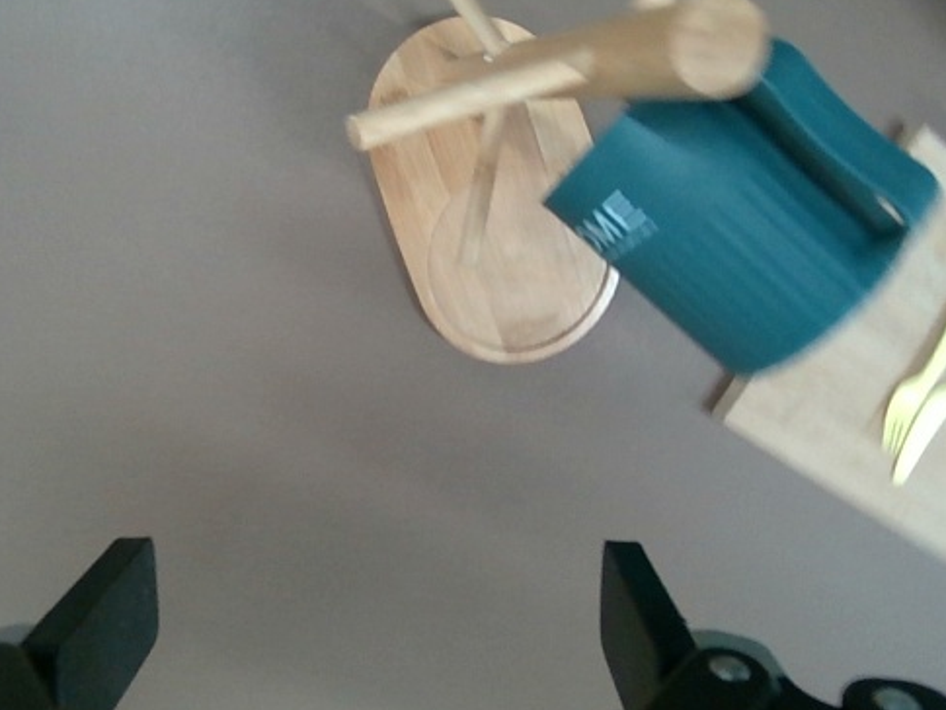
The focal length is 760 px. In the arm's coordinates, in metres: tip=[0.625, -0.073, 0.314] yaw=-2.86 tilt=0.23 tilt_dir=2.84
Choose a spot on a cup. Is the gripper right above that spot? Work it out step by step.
Cup: at (730, 242)
Going straight down, the gripper lands at: (311, 295)
Offset right in the image ≈ 0.122 m
Offset up in the image ≈ 0.061 m
Image right, in the arm's axes = (cos(yaw), sin(yaw)) = (cos(-2.86), sin(-2.86)) = (-0.961, -0.278)
Image up, in the arm's axes = (-sin(yaw), cos(yaw)) = (0.278, -0.961)
Move = offset right * image right + offset up * image up = 0.122 * (-0.961, -0.278) + 0.061 * (0.278, -0.961) = (-0.100, -0.093) m
New position = tip + move = (0.625, -0.073) + (-0.100, -0.093) = (0.525, -0.166) m
Distance to move = sqrt((-0.100)^2 + (-0.093)^2) = 0.137 m
Lined up (within 0.02 m)? 0.137 >= 0.02, so no
